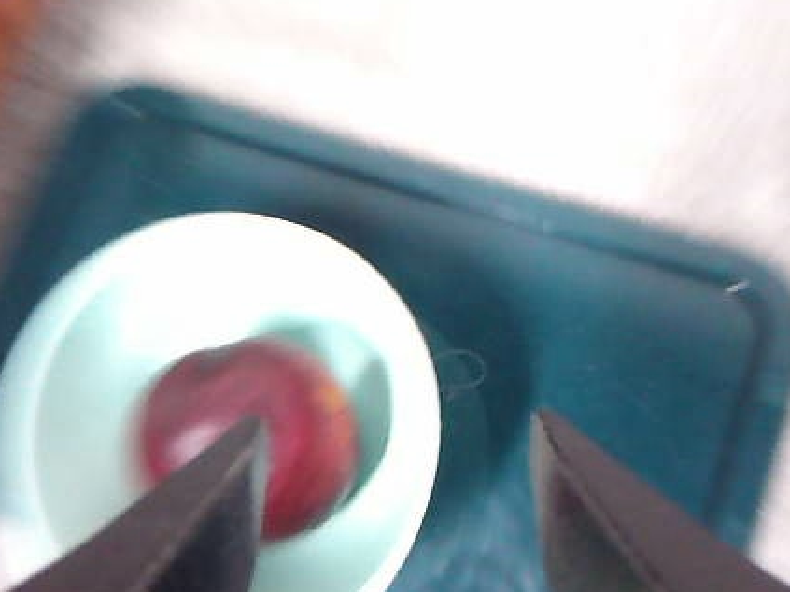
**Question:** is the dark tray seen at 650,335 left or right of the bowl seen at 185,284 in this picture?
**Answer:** Right

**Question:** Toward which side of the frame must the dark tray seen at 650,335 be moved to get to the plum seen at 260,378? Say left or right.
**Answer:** Left

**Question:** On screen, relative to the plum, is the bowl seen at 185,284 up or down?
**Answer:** Up

